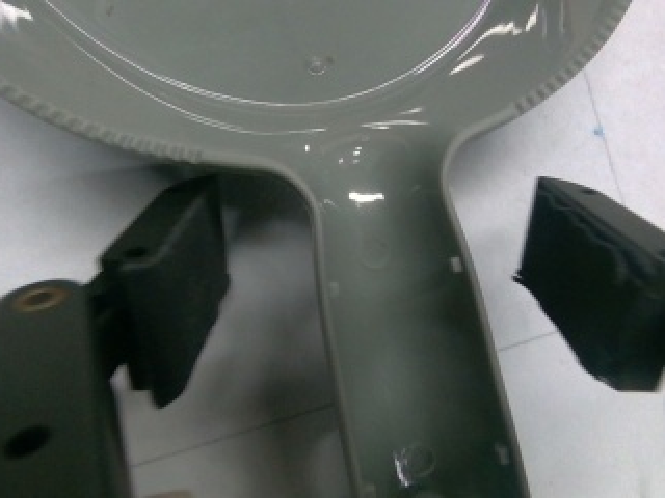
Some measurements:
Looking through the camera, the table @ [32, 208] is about 102 mm away.
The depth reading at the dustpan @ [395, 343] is 89 mm.
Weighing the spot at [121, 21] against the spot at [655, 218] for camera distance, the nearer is the spot at [121, 21].
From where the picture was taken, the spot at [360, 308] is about 90 mm away.
